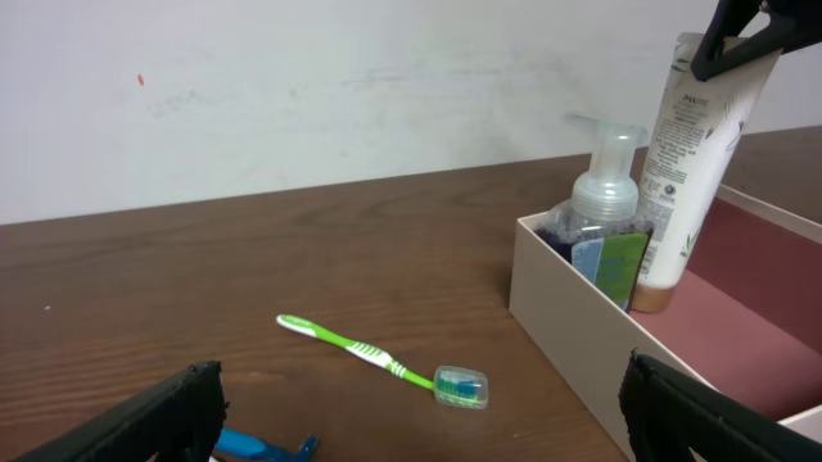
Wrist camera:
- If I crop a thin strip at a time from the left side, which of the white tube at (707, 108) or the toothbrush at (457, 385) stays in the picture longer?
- The white tube.
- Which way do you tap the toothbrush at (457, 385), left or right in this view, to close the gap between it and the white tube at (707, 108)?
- Right.
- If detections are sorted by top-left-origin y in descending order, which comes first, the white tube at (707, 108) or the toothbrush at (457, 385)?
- The toothbrush.
